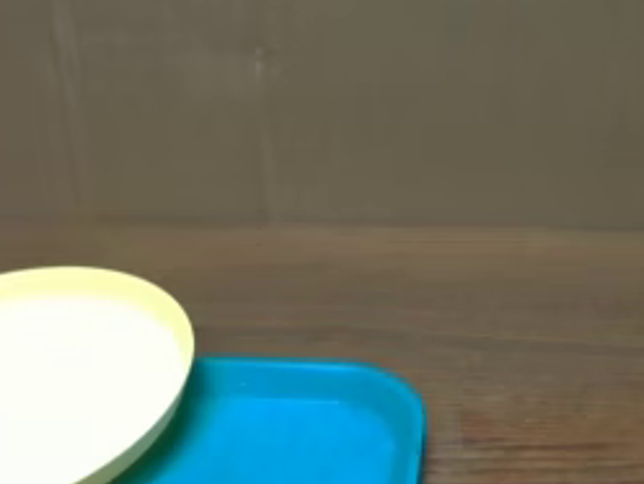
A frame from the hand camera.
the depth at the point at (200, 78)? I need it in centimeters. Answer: Approximately 63 centimeters.
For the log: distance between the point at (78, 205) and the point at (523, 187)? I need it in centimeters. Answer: Approximately 35 centimeters.
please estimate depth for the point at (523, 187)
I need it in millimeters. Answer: Approximately 613 millimeters.
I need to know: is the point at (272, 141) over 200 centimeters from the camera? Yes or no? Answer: No.
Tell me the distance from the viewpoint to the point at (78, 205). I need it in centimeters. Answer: Approximately 69 centimeters.
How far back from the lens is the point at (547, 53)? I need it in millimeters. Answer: Approximately 571 millimeters.
